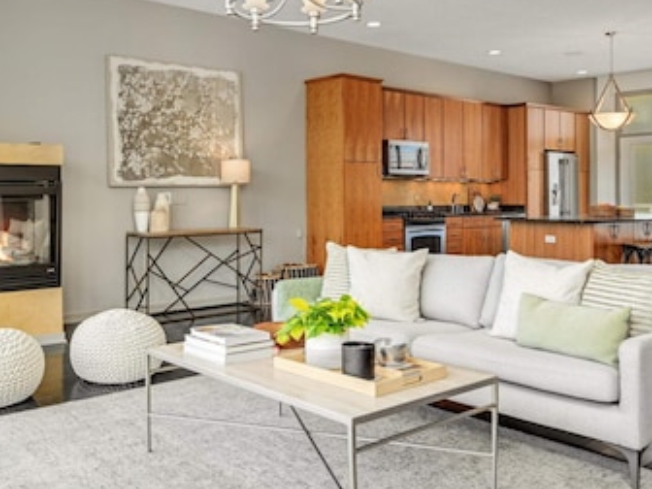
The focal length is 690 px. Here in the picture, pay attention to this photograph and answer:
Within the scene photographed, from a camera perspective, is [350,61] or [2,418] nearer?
[2,418]

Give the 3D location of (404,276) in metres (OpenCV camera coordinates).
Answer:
(0.47, 0.19, 4.21)

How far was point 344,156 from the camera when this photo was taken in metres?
7.72

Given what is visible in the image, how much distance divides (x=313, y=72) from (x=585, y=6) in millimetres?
2980

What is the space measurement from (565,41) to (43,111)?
20.7 ft

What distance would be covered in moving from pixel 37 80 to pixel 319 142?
3.21 metres

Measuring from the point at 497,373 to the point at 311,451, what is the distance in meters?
0.91

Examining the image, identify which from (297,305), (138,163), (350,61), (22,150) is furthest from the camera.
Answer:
(350,61)

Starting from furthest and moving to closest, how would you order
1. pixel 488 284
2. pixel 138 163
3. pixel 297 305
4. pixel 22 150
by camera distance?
pixel 138 163, pixel 22 150, pixel 488 284, pixel 297 305

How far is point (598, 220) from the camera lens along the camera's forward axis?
748cm

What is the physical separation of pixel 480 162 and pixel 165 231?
547cm

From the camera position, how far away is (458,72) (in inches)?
402

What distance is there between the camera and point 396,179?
906 cm

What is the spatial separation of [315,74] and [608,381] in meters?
5.93

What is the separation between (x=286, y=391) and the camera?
2.53 m

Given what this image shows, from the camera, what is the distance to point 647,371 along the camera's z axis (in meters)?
2.84

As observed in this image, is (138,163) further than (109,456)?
Yes

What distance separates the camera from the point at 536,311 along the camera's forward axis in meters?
3.34

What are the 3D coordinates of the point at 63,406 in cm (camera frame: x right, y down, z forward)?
(-145, 89, 382)

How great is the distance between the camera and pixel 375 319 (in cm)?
419

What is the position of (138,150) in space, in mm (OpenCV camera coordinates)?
(-1783, -898, 6474)

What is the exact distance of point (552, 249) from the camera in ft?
25.4

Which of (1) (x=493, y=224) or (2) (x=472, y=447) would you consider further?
(1) (x=493, y=224)
